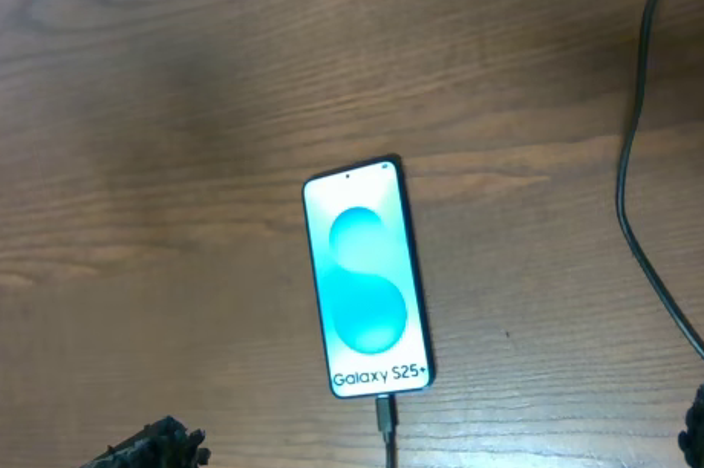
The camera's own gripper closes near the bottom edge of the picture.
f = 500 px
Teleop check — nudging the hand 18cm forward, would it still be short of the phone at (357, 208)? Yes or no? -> yes
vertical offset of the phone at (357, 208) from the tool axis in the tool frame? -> down: 3.4cm
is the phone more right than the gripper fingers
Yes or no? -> no
